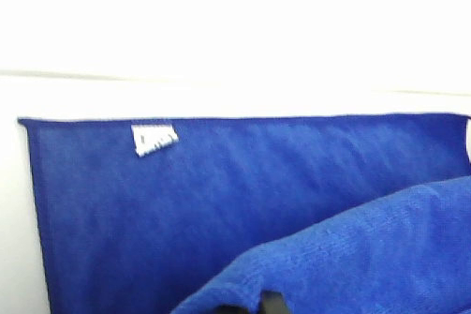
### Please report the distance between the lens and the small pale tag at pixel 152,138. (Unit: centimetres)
Measured from the camera, the small pale tag at pixel 152,138 is 28.3 centimetres away.

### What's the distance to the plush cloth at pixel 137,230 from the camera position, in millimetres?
Seen from the camera, the plush cloth at pixel 137,230 lies at a depth of 259 millimetres.

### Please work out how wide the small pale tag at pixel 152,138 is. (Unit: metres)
Width-wise, the small pale tag at pixel 152,138 comes in at 0.017 metres.

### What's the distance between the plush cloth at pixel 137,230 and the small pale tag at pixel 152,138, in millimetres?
The plush cloth at pixel 137,230 and the small pale tag at pixel 152,138 are 60 millimetres apart.

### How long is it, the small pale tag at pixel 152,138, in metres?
In real life, the small pale tag at pixel 152,138 is about 0.026 metres long.

